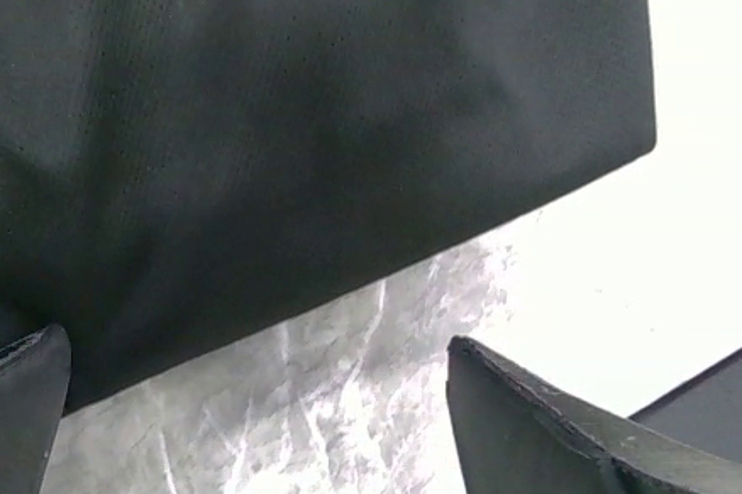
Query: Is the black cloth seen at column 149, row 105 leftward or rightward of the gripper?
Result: Left, judging by the image.
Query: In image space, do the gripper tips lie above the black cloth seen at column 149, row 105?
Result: No.
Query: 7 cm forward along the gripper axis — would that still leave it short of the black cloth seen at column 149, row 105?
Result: No
